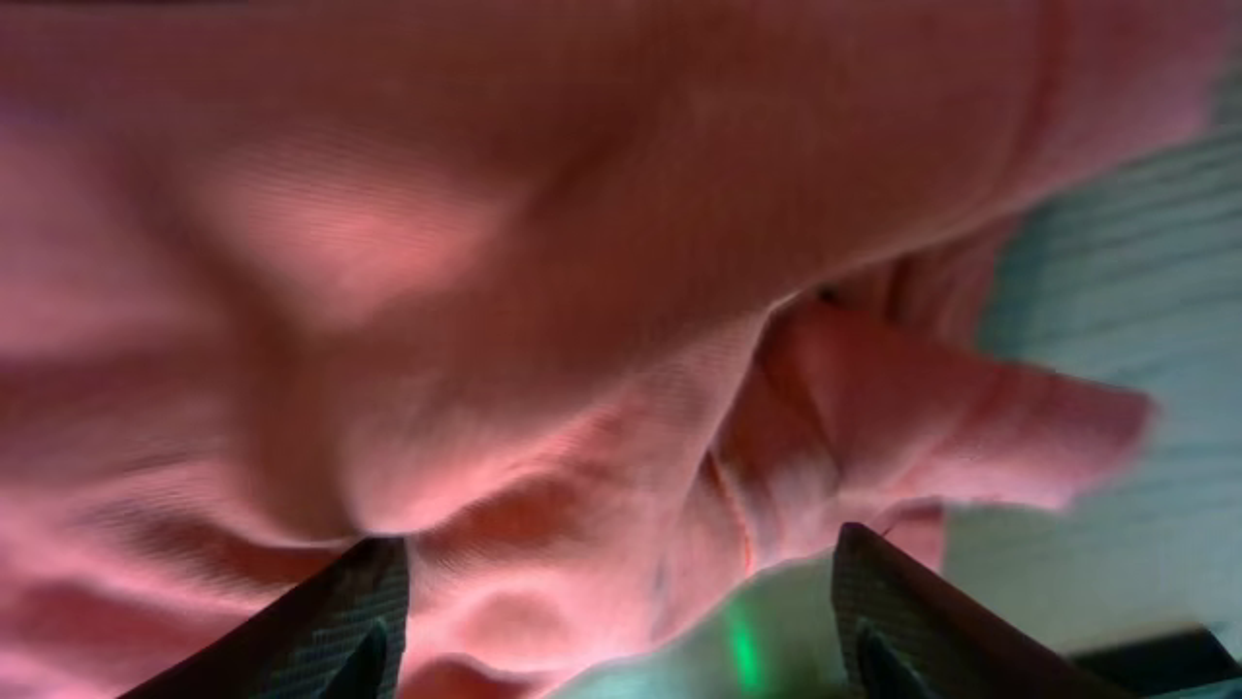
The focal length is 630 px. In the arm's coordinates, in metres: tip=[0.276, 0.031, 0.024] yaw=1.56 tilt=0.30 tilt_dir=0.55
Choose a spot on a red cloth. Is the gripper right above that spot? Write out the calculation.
Red cloth: pixel (416, 233)
Going straight down, the gripper lands at: (603, 519)
Gap right in the image ~ -0.022 m
Gap up in the image ~ 0.046 m
Image right, in the arm's axes = (cos(yaw), sin(yaw)) = (cos(1.56), sin(1.56)) = (0.011, 1.000)
Image up, in the arm's axes = (-sin(yaw), cos(yaw)) = (-1.000, 0.011)
Move = gap right * image right + gap up * image up = -0.022 * (0.011, 1.000) + 0.046 * (-1.000, 0.011) = (-0.046, -0.021) m
New position = tip + move = (0.276, 0.031) + (-0.046, -0.021) = (0.230, 0.010) m
Length of the move = sqrt((-0.046)**2 + (-0.021)**2) = 0.051 m
Lined up (within 0.02 m)? 0.051 >= 0.02, so no
